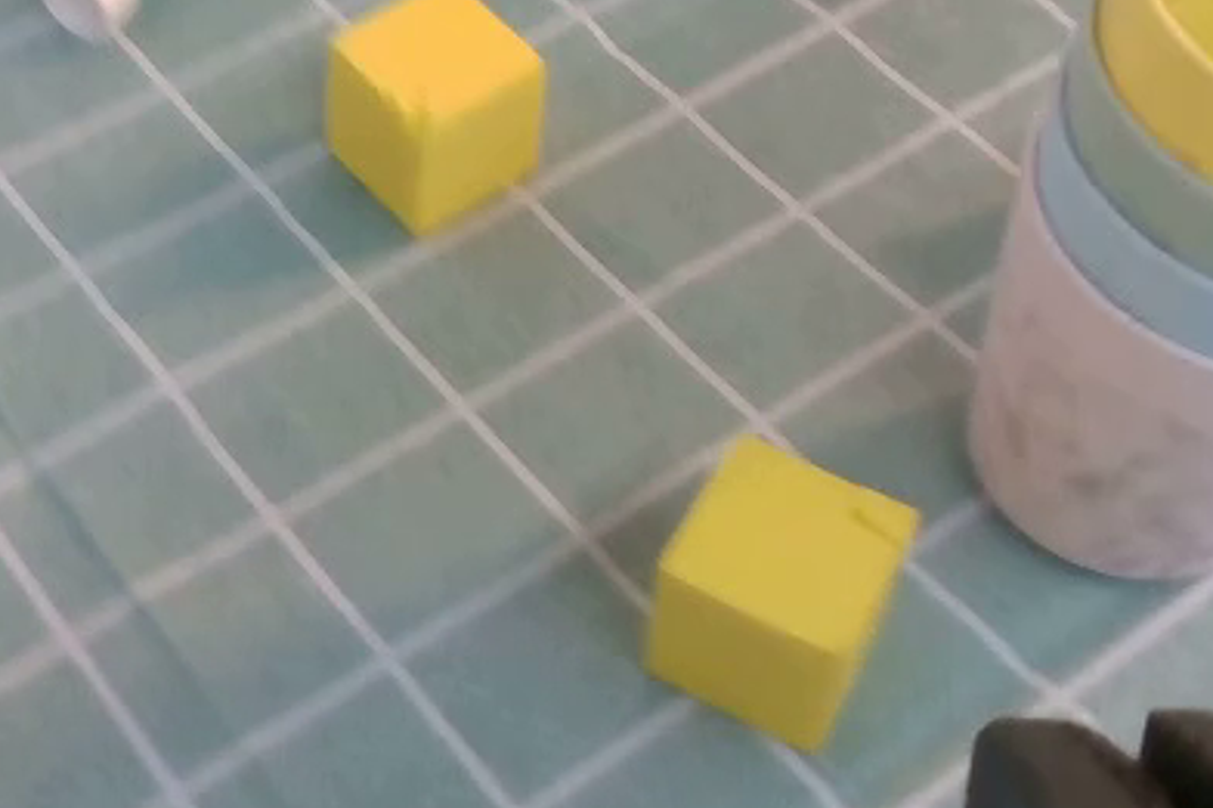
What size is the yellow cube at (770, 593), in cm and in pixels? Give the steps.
Actual size ≈ 4.8 cm
Endpoints: (719, 708), (825, 471)
Apparent size = √((825 - 719)² + (708 - 471)²) = 260 px
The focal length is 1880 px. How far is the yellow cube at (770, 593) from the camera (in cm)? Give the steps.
Distance = focal length · actual size / apparent size = 1880 · 4.8 / 260 = 34.7 cm
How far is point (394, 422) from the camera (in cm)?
39.6
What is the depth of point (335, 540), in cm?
37.9
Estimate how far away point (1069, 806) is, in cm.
10.0
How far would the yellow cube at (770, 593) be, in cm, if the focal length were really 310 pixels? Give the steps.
Distance = focal length · actual size / apparent size = 310 · 4.8 / 260 = 5.7 cm
